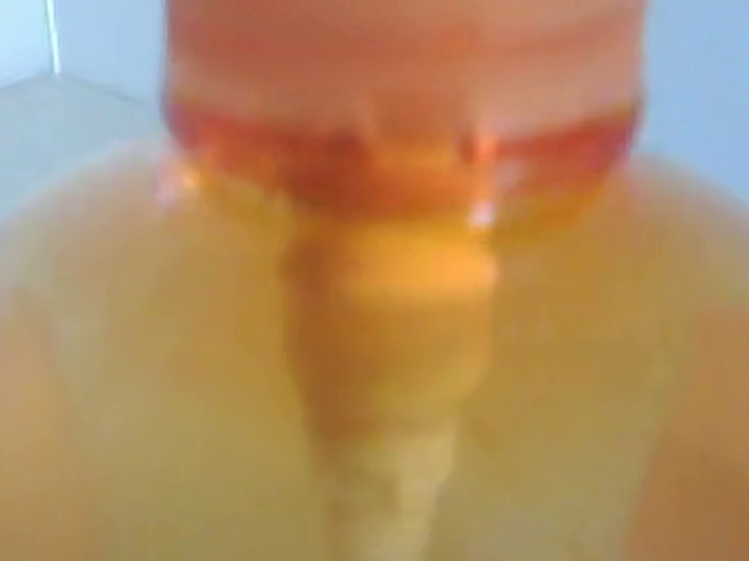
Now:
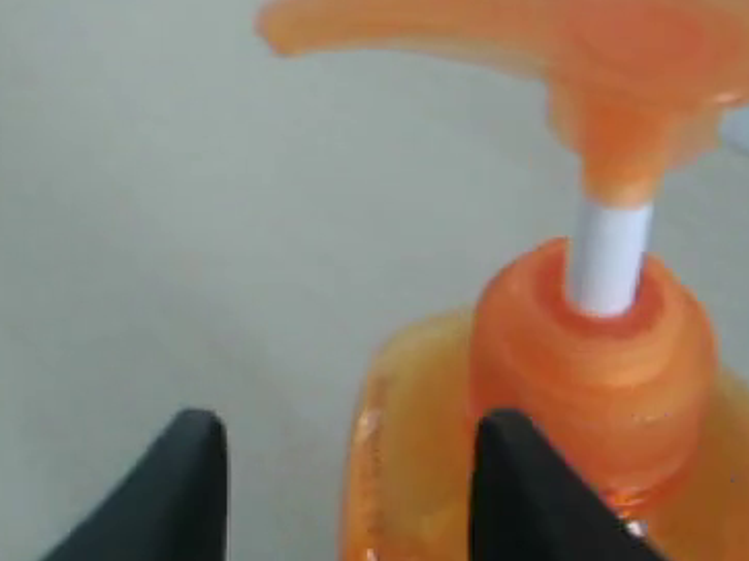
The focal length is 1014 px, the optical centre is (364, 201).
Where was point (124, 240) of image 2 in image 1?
out of view
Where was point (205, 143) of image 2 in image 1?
out of view
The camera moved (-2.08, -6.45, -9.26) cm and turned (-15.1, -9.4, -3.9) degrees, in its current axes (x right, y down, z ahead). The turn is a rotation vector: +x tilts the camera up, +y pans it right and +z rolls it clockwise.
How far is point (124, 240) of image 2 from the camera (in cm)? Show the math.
In image 1: out of view, so can't triangulate
Depth by eye ≈ 52.6 cm
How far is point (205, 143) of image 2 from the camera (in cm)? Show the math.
In image 1: out of view, so can't triangulate
Depth by eye ≈ 58.8 cm
